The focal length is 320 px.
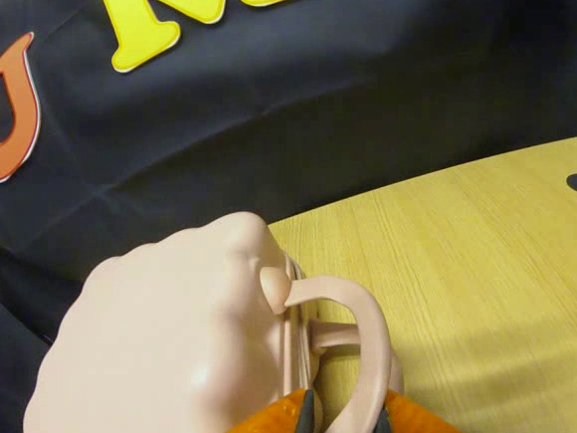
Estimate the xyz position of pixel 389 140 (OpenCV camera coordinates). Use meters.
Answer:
(0.132, -0.121, 0.405)

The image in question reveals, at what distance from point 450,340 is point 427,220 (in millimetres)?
184

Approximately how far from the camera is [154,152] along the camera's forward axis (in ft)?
1.406

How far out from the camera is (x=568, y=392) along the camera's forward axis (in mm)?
124

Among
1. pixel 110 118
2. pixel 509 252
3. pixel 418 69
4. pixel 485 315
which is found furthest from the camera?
pixel 110 118

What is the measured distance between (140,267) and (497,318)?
283 mm

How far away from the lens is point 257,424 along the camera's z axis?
0.091 meters

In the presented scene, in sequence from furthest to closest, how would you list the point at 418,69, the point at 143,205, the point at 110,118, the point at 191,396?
the point at 143,205 > the point at 110,118 > the point at 418,69 > the point at 191,396

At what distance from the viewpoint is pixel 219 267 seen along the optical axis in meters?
0.156

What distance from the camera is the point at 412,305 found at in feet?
0.877

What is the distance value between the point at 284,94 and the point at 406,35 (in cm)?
17.6

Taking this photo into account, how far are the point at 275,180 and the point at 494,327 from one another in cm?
34.8

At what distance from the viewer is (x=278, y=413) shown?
0.325 feet

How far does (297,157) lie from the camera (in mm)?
426

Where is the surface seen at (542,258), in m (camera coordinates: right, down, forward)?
(0.249, 0.039, 0.236)

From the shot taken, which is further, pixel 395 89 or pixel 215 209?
pixel 215 209

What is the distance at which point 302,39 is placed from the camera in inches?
13.01

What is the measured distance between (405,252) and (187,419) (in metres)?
0.295

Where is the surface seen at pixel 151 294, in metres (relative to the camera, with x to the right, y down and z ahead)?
(-0.079, 0.046, 0.162)

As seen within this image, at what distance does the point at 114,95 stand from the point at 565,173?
65.1 centimetres

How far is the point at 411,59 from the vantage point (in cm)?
33.3

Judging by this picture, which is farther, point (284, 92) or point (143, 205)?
point (143, 205)

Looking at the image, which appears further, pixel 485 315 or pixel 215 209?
pixel 215 209
